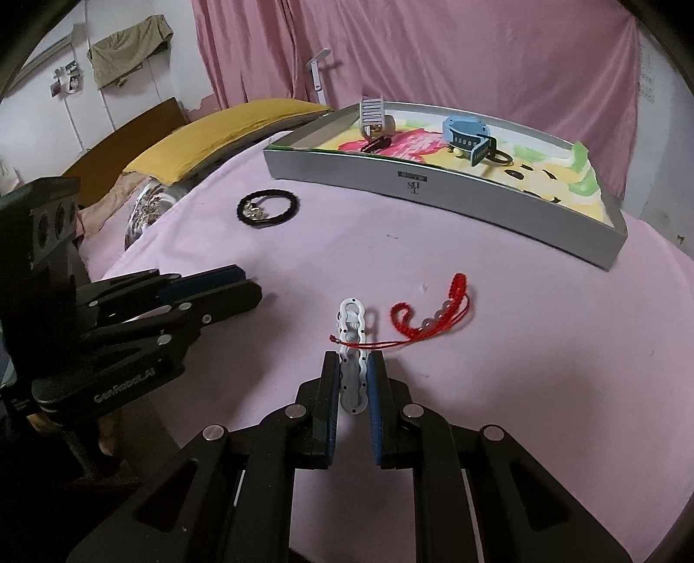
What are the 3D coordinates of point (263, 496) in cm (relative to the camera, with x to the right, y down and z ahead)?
(-2.0, 4.6, 4.5)

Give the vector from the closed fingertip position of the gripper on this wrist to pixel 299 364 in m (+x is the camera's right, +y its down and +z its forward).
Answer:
(-0.027, 0.000, 0.005)

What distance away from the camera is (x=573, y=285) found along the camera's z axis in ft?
0.451

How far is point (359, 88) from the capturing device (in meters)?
1.038

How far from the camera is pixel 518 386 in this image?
0.109 metres

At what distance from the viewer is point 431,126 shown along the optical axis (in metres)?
0.328

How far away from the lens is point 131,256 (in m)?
0.233

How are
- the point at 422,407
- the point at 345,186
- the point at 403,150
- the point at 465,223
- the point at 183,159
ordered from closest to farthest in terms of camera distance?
the point at 422,407
the point at 465,223
the point at 345,186
the point at 403,150
the point at 183,159

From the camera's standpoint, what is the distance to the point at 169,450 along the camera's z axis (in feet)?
0.343

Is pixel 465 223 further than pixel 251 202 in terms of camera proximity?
No

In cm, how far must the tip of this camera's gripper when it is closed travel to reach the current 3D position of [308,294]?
5.5

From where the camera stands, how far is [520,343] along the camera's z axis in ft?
0.403

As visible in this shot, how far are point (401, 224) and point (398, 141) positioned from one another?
0.170 meters

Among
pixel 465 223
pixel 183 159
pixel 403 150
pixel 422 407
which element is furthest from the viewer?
pixel 183 159

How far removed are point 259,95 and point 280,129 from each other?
1083 mm

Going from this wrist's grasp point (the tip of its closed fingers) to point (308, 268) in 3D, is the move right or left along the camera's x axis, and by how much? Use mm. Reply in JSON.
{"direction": "left", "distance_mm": 28}

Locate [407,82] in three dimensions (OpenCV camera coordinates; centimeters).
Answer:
(26.0, -95.6, 91.0)

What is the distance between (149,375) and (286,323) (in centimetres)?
8.3

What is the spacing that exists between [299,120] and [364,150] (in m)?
0.623

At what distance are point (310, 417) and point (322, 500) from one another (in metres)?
0.053

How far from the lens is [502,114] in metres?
0.794

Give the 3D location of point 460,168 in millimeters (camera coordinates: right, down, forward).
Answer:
(112, -126, 233)

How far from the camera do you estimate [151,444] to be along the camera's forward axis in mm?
106

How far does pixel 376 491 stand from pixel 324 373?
5.8cm

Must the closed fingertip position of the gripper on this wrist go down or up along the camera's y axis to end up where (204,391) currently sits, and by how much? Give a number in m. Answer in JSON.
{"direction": "down", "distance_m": 0.019}

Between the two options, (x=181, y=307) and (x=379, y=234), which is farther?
(x=379, y=234)
